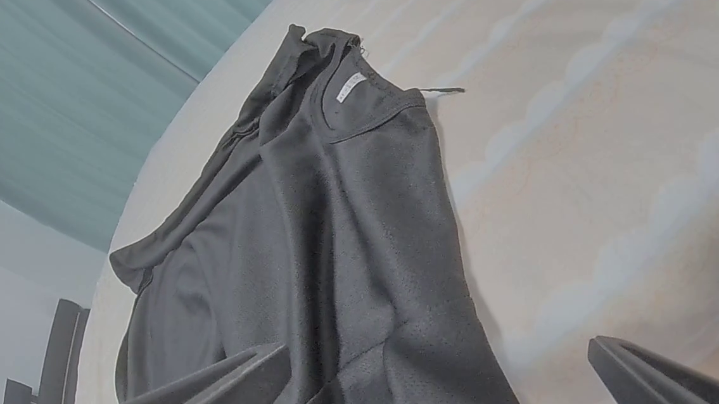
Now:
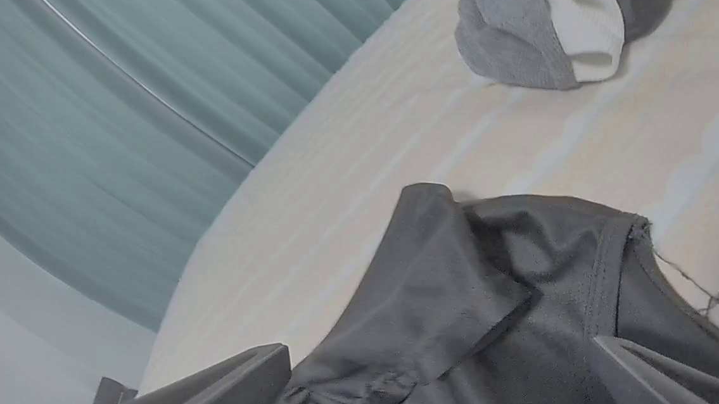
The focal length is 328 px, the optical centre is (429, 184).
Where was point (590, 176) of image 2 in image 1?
[368, 19]
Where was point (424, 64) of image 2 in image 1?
out of view
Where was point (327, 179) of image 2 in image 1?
[259, 60]
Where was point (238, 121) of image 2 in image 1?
[187, 41]
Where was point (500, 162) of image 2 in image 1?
[342, 23]
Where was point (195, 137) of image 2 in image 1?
[146, 56]
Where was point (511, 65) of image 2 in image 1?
out of view
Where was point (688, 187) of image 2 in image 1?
[395, 14]
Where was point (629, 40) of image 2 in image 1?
out of view
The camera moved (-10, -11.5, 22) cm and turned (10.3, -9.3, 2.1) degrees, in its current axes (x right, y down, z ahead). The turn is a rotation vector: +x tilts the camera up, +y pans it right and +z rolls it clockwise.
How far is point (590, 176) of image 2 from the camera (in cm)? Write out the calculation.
Same point in image 1: (368, 19)
Lens distortion: too large to triangulate
Depth ≈ 16.1 cm
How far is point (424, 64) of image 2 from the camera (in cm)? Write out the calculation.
Same point in image 1: out of view, so can't triangulate
Depth ≈ 44.6 cm
